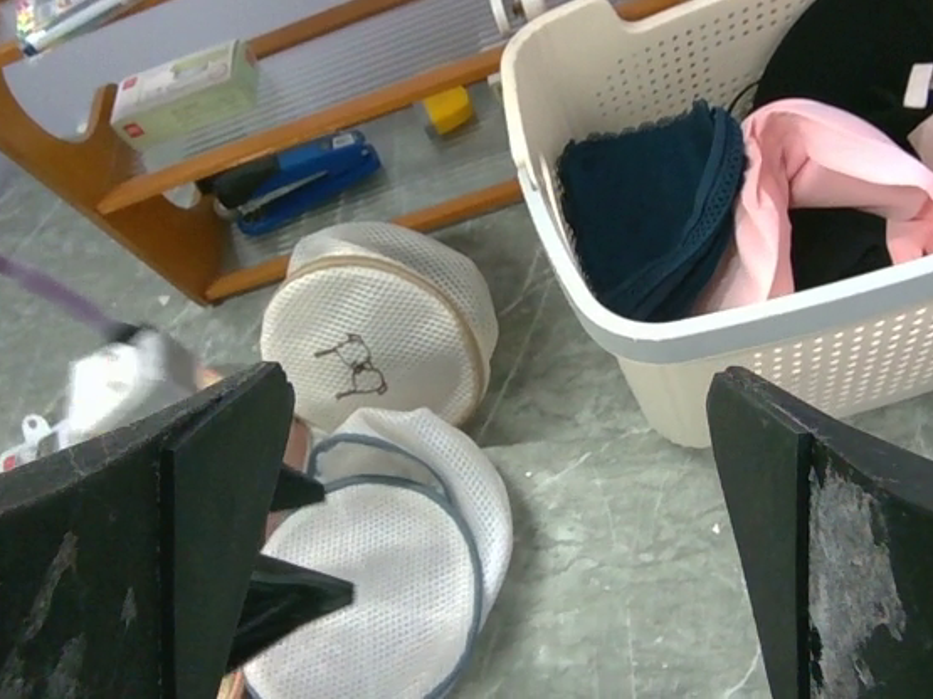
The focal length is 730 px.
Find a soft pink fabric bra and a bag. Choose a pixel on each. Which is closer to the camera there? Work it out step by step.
Soft pink fabric bra: at (822, 160), depth ≈ 40.4 cm
Bag: at (380, 320), depth ≈ 49.2 cm
Comparison: 40.4 < 49.2
Closer: soft pink fabric bra
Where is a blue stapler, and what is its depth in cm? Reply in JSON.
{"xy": [288, 182], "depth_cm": 69.3}
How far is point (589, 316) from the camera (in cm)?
34.7
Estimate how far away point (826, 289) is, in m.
0.323
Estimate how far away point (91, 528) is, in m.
0.081
